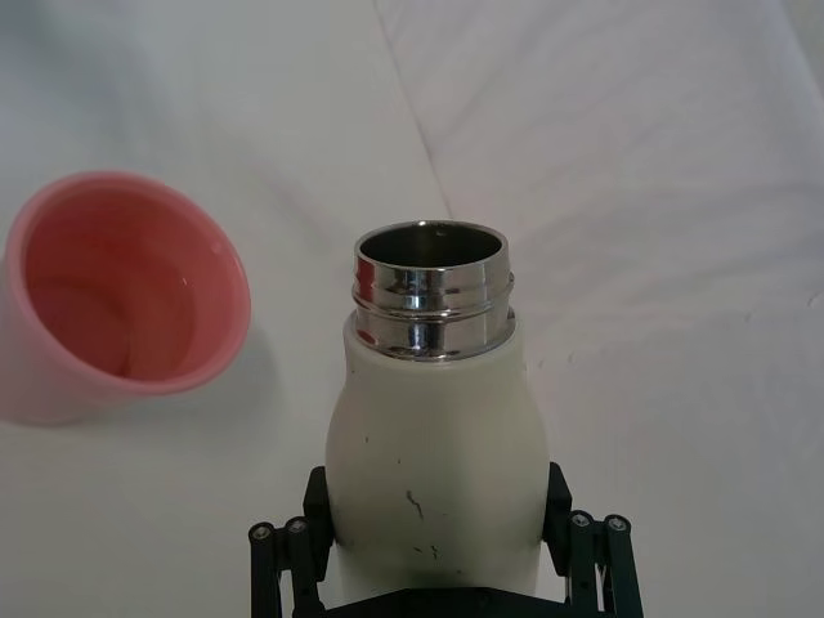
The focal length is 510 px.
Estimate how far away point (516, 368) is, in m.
0.135
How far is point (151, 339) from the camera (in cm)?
20.1
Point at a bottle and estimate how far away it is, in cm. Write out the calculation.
Pixel: (439, 460)
Endpoints: (334, 414), (535, 405)
Size in pixels = sqrt((535 - 334)^2 + (414 - 405)^2) = 201 px
True size: about 5.6 cm
Distance from the camera = focal length * true size / size in pixels = 510 * 5.6 / 201 = 14.2 cm
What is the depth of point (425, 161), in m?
0.540
